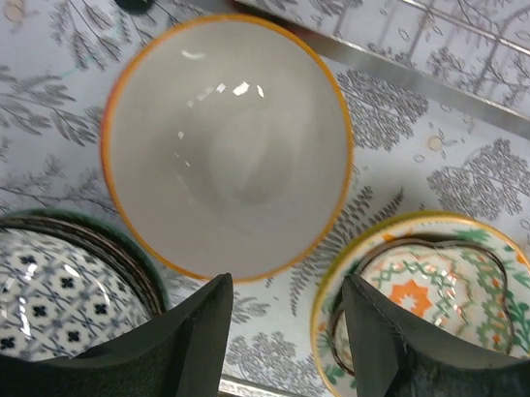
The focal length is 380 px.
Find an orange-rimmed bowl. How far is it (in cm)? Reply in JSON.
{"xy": [227, 144], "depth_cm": 21.9}
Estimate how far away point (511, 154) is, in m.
0.246
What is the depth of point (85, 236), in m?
0.164
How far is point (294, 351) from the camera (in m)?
0.265
